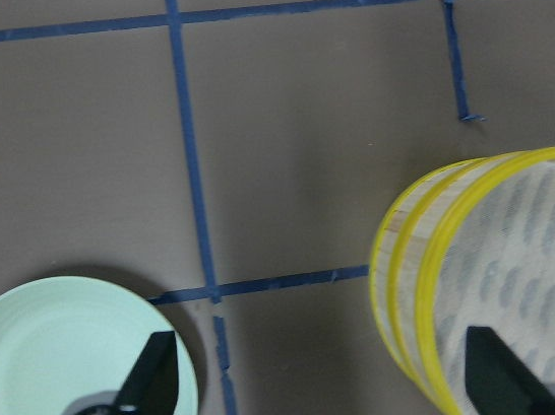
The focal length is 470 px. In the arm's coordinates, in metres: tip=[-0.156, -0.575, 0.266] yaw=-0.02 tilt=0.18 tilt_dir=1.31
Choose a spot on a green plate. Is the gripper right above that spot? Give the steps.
Green plate: at (58, 343)
Where the gripper would land: (285, 254)
Offset right in the image ≈ -0.203 m
Offset up in the image ≈ -0.074 m
Image right, in the arm's axes = (cos(yaw), sin(yaw)) = (cos(-0.02), sin(-0.02)) = (1.000, -0.020)
Image up, in the arm's axes = (-sin(yaw), cos(yaw)) = (0.020, 1.000)
Move = offset right × image right + offset up × image up = -0.203 × (1.000, -0.020) + (-0.074) × (0.020, 1.000) = (-0.204, -0.070) m
Target = tip + move = (-0.156, -0.575) + (-0.204, -0.070) = (-0.360, -0.645) m
Length of the move = √((-0.204)² + (-0.070)²) = 0.216 m
Lined up (within 0.02 m)? 0.216 ≥ 0.02, so no
